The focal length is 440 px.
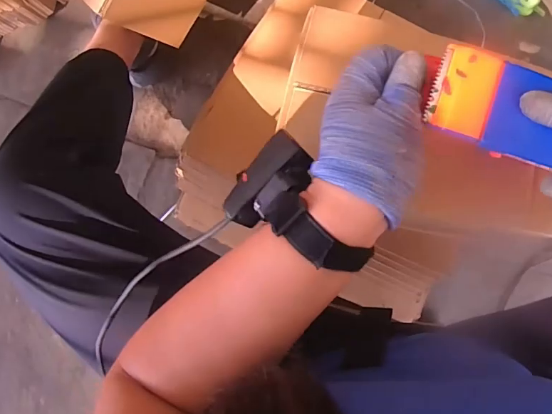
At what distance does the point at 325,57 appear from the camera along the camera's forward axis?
0.366 meters

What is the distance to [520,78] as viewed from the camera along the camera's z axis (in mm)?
241

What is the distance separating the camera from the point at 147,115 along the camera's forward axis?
77.1 centimetres

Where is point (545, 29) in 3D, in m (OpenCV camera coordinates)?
(0.528, -0.383, 0.726)

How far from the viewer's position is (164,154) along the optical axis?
768 millimetres

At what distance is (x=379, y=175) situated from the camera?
0.248 metres

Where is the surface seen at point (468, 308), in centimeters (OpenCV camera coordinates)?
(32.8, 18.2, 69.4)

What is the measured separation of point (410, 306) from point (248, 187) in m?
0.467

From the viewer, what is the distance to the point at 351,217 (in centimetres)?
26.5

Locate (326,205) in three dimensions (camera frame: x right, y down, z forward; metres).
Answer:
(0.030, -0.001, 0.264)

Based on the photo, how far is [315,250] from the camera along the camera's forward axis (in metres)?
0.260

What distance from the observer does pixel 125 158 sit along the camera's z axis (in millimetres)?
743

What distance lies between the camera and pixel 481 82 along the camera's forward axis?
0.807ft

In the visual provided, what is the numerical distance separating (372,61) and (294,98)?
0.104 meters
